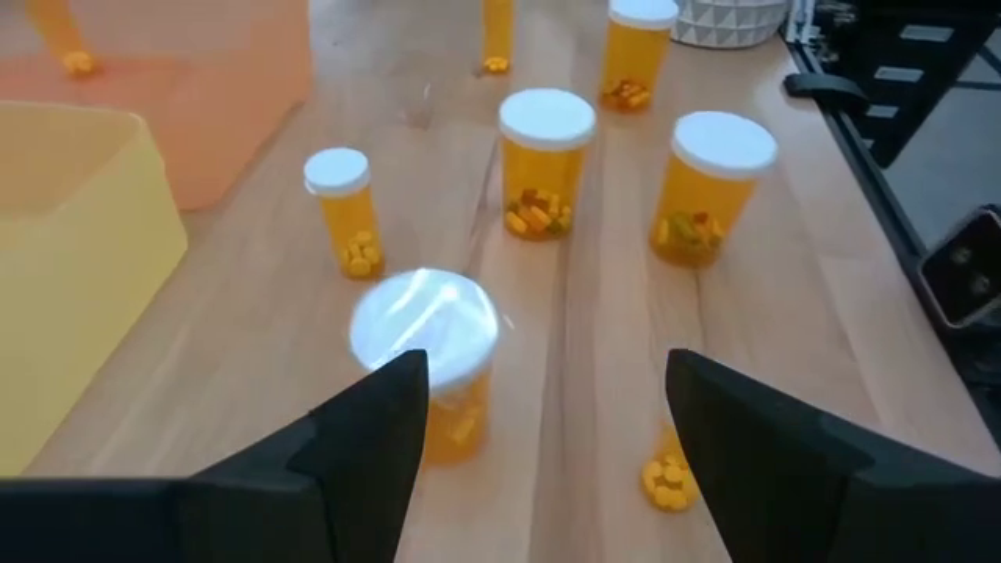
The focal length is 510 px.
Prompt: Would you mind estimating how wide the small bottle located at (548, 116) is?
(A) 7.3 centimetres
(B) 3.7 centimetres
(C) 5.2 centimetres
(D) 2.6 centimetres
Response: (B) 3.7 centimetres

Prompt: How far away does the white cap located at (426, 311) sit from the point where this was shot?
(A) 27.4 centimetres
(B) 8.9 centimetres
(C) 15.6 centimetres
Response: (C) 15.6 centimetres

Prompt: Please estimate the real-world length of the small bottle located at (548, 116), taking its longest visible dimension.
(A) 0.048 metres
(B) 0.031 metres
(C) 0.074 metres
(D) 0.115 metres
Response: (C) 0.074 metres

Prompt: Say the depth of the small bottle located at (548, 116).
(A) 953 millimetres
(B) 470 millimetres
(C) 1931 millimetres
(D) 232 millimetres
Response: (D) 232 millimetres

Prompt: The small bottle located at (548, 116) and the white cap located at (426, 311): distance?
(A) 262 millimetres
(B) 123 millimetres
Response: (B) 123 millimetres

